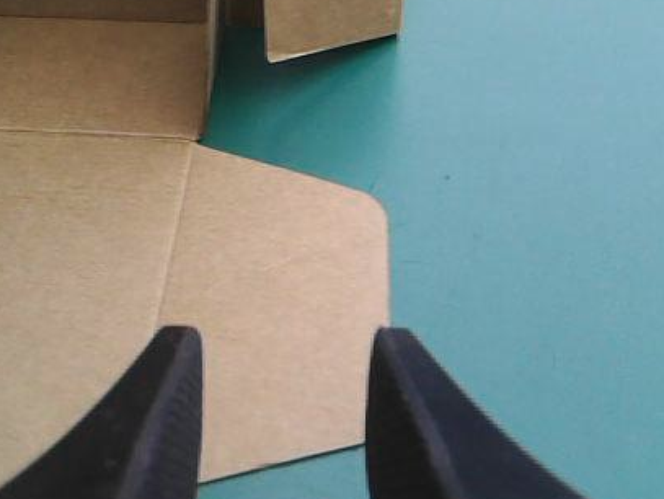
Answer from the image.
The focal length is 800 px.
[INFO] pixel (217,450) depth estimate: 11.9 in
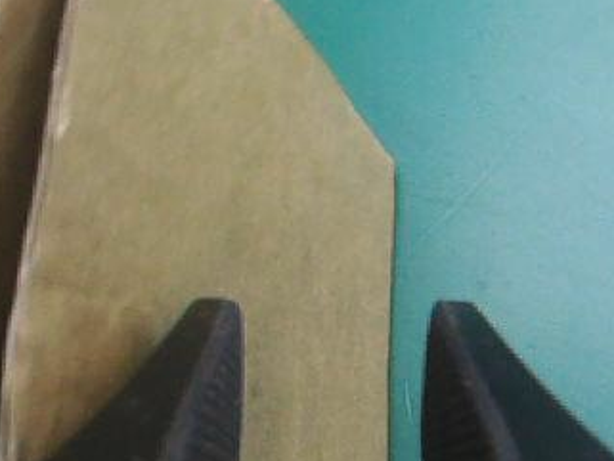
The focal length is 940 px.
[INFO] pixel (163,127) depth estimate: 5.0 in
